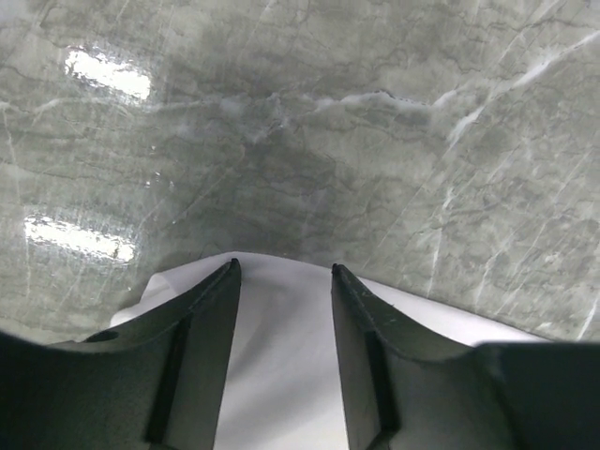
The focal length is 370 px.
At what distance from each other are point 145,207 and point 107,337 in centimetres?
7.3

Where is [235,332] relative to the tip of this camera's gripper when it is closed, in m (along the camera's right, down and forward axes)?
(-0.022, 0.029, 0.014)

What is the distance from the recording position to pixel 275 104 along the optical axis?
0.454ft

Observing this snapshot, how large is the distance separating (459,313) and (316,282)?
85mm

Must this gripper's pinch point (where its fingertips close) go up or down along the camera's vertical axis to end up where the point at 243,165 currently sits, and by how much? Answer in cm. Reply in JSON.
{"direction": "up", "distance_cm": 4.2}

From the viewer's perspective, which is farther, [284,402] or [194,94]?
[284,402]

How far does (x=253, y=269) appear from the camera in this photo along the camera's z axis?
0.513 ft

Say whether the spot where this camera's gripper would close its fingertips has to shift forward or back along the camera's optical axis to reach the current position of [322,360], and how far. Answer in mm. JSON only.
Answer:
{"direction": "forward", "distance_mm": 30}

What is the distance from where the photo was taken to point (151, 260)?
144 mm

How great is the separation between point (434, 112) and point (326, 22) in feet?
0.194

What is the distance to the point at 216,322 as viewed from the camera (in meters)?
0.112

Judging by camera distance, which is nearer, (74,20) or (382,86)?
(74,20)

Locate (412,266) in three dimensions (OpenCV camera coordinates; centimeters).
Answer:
(5.5, 1.9, 17.7)

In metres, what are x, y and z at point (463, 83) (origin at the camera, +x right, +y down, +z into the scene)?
(0.070, -0.061, 0.156)

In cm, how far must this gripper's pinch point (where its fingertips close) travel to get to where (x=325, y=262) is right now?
2.3

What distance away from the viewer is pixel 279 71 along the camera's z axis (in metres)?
0.135

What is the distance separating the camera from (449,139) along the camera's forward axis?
6.37 inches

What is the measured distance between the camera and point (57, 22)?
11.4 centimetres

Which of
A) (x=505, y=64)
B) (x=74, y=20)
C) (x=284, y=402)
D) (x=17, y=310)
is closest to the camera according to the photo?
(x=74, y=20)

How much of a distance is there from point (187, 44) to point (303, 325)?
12.4cm

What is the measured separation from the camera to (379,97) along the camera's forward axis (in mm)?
148

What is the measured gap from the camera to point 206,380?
10.2 centimetres

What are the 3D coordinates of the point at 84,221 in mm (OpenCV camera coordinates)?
(-78, -2, 133)

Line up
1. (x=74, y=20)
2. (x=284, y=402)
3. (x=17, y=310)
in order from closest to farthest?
(x=74, y=20), (x=17, y=310), (x=284, y=402)

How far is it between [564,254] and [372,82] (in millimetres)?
150

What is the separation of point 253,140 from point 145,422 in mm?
102

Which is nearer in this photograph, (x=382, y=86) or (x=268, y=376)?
(x=382, y=86)
